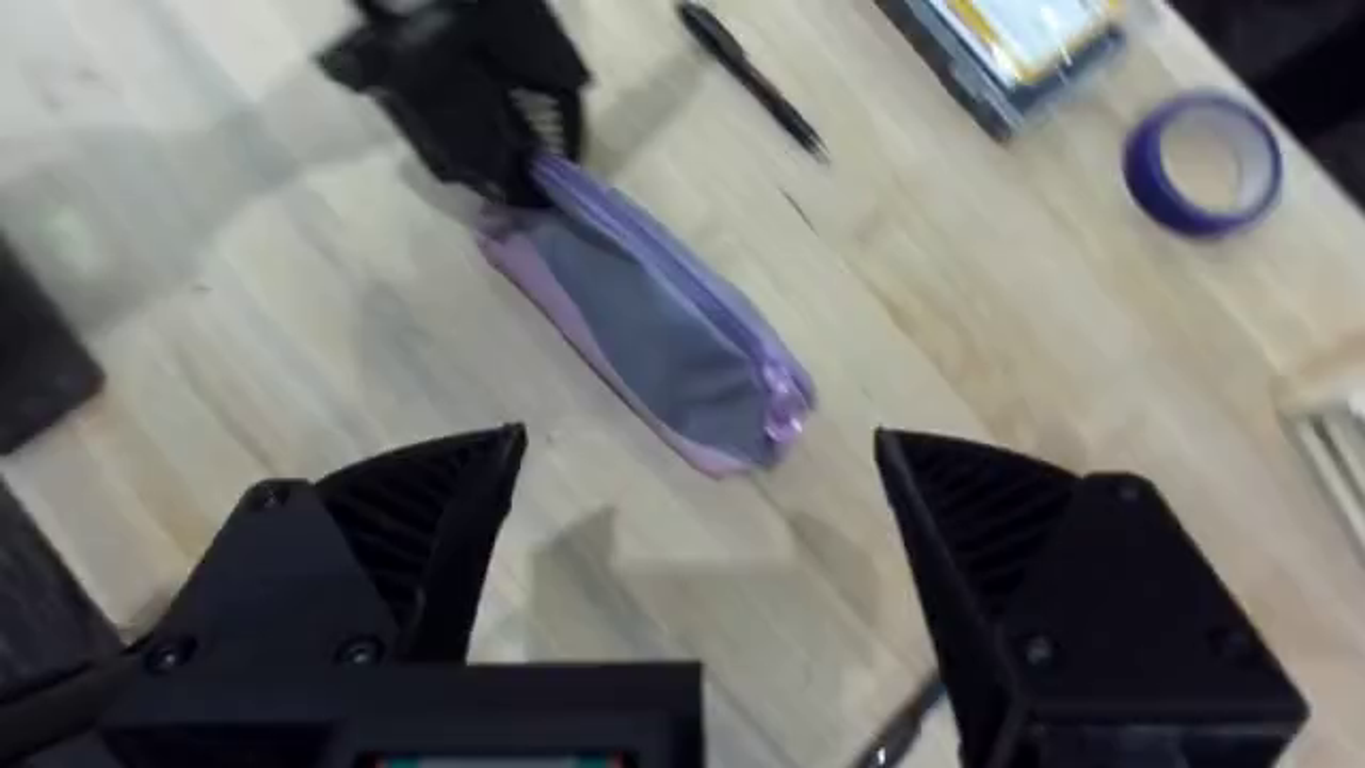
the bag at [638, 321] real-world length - 0.179 meters
